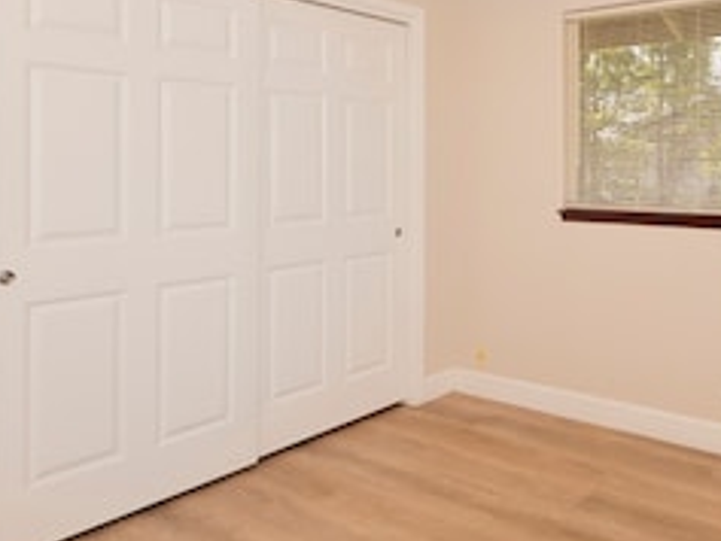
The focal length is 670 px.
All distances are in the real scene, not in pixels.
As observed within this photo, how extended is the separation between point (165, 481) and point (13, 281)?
0.96 metres

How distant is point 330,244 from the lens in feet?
11.4

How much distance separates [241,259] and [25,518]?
3.61 ft

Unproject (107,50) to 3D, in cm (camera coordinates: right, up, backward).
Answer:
(-83, 82, -274)

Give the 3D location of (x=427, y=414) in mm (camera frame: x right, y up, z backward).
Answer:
(423, -741, -3710)

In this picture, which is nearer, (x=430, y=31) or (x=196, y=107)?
(x=196, y=107)

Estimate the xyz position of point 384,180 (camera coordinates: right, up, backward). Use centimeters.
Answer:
(19, 49, -366)

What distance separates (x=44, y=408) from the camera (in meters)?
2.79

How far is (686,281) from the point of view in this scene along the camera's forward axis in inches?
113

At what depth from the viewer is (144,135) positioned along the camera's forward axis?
284cm

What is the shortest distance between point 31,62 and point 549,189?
221cm

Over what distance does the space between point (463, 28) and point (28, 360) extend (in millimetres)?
2559

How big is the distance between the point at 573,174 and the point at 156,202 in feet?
6.18

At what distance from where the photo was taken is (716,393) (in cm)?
280

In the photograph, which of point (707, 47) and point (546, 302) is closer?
point (707, 47)

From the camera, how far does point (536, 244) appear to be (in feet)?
11.6

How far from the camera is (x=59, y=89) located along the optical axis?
2.67 m

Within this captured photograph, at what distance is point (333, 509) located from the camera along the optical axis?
2835 millimetres

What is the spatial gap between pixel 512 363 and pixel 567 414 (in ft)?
1.40

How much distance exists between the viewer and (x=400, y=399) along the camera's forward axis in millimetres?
3892
